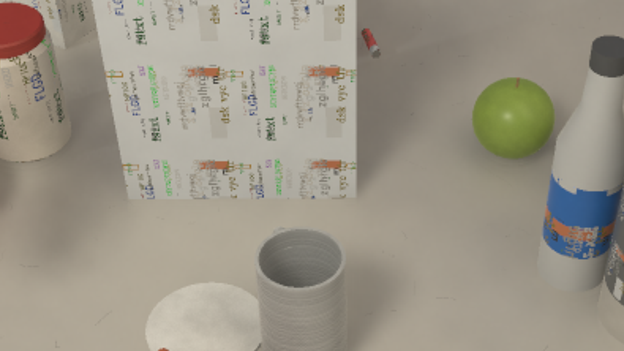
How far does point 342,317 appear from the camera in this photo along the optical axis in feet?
2.85

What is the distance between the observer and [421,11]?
1.31m

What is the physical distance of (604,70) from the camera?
83.8 centimetres

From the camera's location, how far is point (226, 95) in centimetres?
99.4

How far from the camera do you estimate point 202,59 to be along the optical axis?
970 mm

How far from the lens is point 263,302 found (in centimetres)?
85.4

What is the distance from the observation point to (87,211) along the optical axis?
41.86 inches

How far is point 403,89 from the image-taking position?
1.20 metres

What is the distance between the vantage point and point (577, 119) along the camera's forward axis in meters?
0.88
